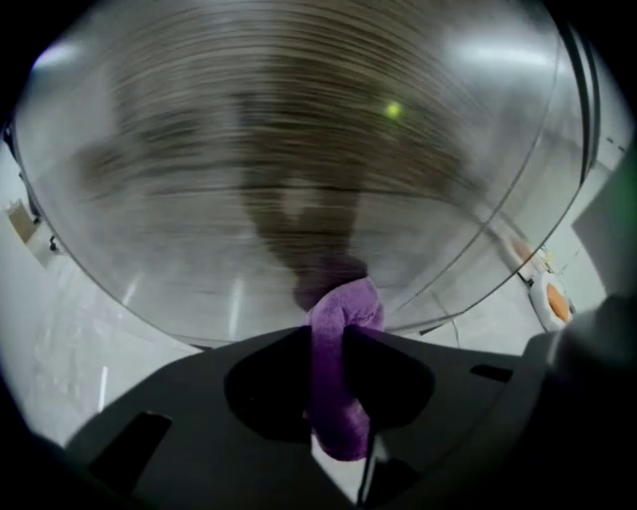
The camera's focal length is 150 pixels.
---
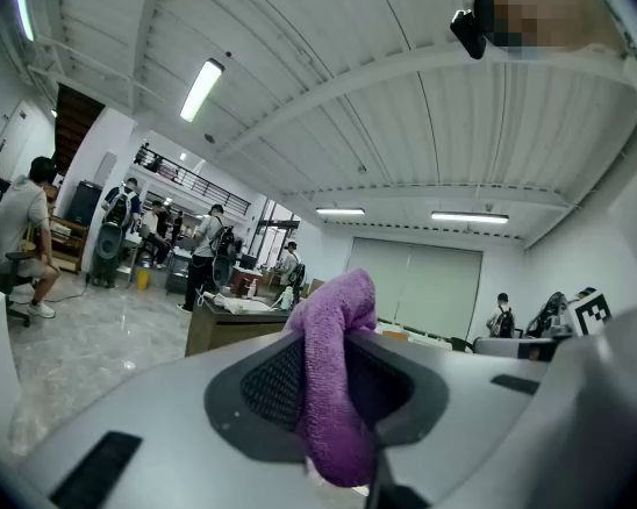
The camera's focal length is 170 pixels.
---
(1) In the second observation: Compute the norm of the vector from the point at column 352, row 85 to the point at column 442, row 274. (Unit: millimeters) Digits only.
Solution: 4192
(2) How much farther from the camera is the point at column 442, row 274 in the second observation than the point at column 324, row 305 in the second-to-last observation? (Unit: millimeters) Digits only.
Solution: 3612
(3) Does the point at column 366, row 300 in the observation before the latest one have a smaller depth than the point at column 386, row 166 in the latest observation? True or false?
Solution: true
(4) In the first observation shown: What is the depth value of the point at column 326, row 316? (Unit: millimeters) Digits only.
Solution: 97
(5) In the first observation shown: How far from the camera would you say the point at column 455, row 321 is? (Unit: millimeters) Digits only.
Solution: 572
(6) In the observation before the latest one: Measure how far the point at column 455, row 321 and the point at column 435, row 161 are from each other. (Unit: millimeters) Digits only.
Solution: 890
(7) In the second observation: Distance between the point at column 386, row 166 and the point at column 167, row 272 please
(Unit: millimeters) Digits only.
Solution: 4169
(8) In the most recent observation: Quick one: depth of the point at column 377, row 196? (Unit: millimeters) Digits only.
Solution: 2873
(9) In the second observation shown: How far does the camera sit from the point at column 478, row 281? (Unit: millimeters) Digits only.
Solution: 3190
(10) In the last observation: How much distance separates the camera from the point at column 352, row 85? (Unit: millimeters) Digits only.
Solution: 1104
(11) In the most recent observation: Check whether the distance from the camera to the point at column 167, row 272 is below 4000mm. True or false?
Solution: true
